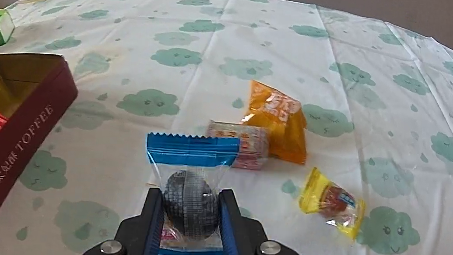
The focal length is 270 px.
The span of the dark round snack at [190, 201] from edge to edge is 3.0cm.
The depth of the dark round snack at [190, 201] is 10.9cm.
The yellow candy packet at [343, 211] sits 16.4cm from the camera.
